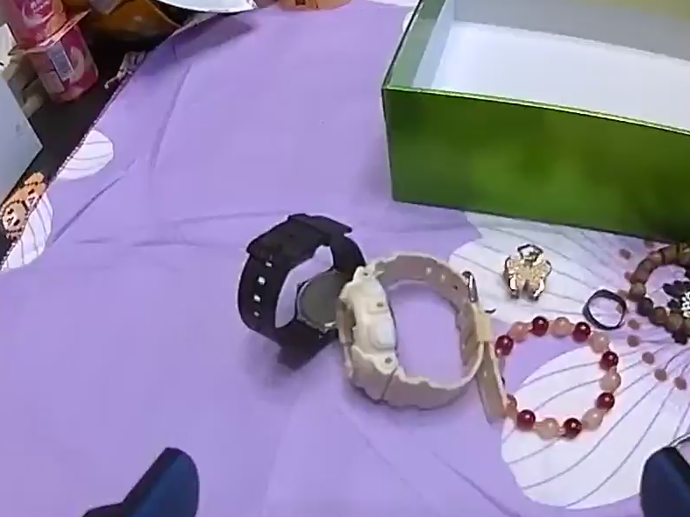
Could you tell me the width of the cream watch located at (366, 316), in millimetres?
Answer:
62 mm
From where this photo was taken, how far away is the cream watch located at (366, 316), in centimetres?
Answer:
19.6 cm
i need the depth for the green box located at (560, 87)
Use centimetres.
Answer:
33.3 cm
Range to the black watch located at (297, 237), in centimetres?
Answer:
19.1 cm
